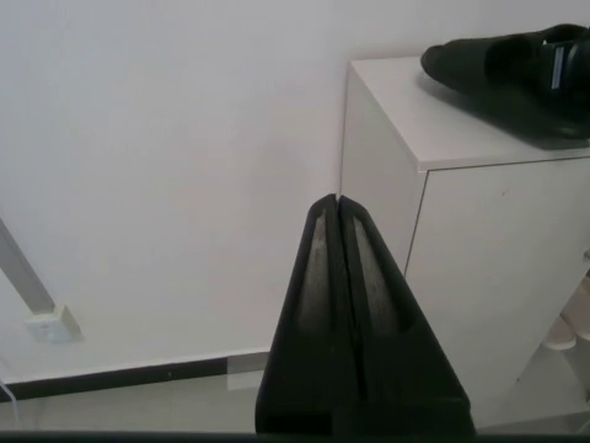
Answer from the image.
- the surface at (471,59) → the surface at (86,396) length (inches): 42.1
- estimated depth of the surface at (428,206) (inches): 13.8
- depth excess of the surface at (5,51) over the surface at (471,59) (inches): 4.6
